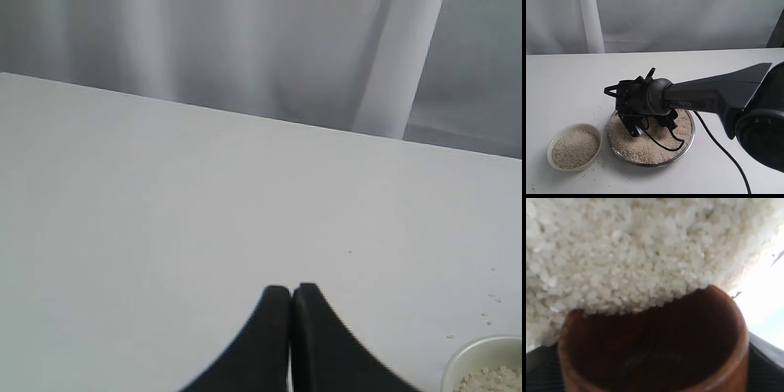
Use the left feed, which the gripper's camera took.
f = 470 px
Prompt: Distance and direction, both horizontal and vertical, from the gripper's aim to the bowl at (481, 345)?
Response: 11.8 cm to the right / 10.9 cm down

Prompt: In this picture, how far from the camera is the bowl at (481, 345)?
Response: 29.5 cm

